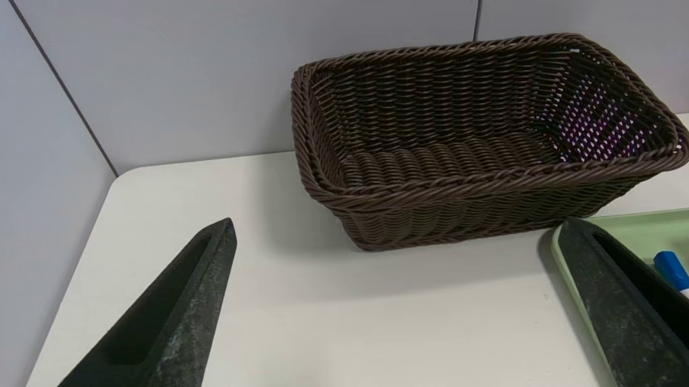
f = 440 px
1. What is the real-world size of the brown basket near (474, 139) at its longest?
It comes to about 29.8 cm.
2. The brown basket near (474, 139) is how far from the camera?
It's 47.7 cm away.
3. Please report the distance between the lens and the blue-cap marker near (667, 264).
34.8 cm or so.
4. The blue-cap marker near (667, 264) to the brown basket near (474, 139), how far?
Best guess: 21.9 cm.
